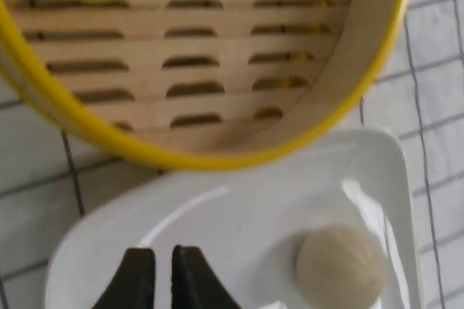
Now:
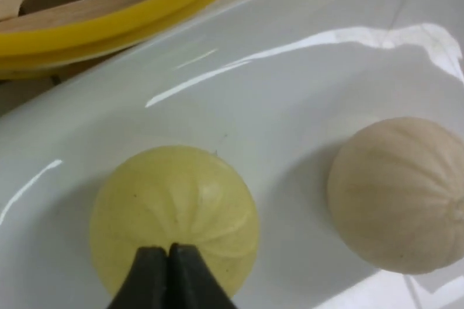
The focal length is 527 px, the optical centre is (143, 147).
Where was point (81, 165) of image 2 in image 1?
[167, 221]
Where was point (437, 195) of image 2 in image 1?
[362, 276]
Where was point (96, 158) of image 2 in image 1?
[176, 218]
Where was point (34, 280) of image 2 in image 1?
hidden
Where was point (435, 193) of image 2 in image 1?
[361, 274]
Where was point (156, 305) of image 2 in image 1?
on the gripper
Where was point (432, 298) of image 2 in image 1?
out of view
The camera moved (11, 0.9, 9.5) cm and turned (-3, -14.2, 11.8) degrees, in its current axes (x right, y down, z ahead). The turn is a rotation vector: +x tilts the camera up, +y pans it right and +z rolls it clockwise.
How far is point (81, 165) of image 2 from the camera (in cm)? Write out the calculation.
Match in image 1: (167, 221)
Lens distortion: small
Corrected for the turn = (167, 221) rotated by (3, 14.2, -11.8) degrees = (313, 175)
Shift in x = 313 - 81 = 232 px
Pixels from centre = 313 - 143 = 170 px
Depth = (focal length * move right - pixels from centre * move ahead) / shift = (527 * 11 - 170 * 9.5) / 232 = (5797 - 1615) / 232 = 4182 / 232 = 18.0 cm
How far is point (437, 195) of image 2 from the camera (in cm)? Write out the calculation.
Match in image 1: (362, 276)
Lens distortion: small
Corrected for the turn = (362, 276) rotated by (3, 14.2, -11.8) degrees = (556, 196)
Shift in x = 556 - 437 = 119 px
Pixels from centre = 556 - 143 = 413 px
Depth = (focal length * move right - pixels from centre * move ahead) / shift = (527 * 11 - 413 * 9.5) / 119 = (5797 - 3923.5) / 119 = 1873.5 / 119 = 15.7 cm
